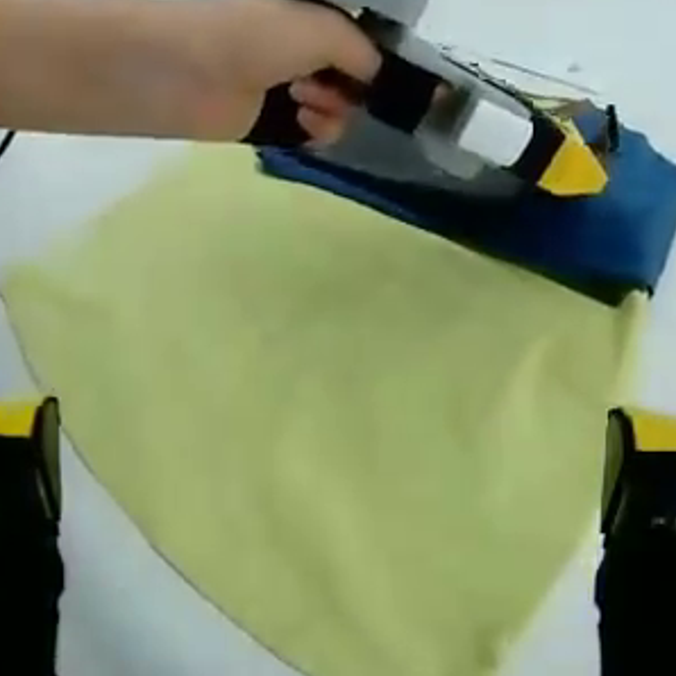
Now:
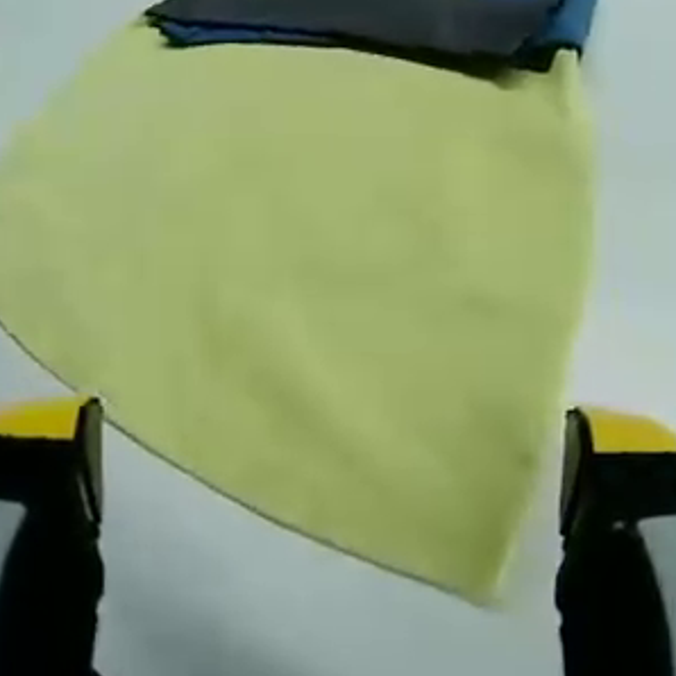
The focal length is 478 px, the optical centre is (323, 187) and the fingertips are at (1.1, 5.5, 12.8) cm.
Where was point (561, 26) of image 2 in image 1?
[643, 252]
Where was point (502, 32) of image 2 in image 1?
[585, 255]
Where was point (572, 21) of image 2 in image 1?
[654, 247]
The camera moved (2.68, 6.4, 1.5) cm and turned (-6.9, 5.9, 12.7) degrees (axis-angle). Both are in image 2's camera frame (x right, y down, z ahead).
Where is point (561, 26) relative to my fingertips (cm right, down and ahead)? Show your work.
Match in image 1: (643, 252)
Lens distortion: too large to triangulate
Depth by eye ≈ 23.3 cm
Right of the camera ≈ 13.3 cm
Down from the camera ≈ -9.0 cm
Offset = (right, down, depth) − fingertips = (13.3, -9.0, 23.3) − (1.1, 5.5, 12.8) = (12.2, -14.5, 10.5) cm
Is that point where the fingertips would close? no
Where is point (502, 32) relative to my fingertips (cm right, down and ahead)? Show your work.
Match in image 1: (585, 255)
Lens distortion: too large to triangulate
Depth by eye ≈ 24.4 cm
Right of the camera ≈ 10.0 cm
Down from the camera ≈ -8.6 cm
Offset = (right, down, depth) − fingertips = (10.0, -8.6, 24.4) − (1.1, 5.5, 12.8) = (8.9, -14.1, 11.6) cm
Is that point where the fingertips would close? no
